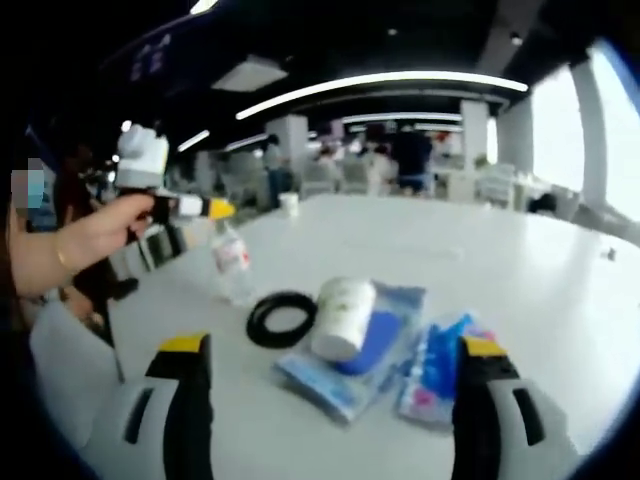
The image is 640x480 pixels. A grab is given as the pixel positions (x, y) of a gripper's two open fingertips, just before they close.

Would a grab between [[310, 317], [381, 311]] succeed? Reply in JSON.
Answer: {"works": true}

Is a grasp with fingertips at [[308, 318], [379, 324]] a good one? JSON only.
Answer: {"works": true}

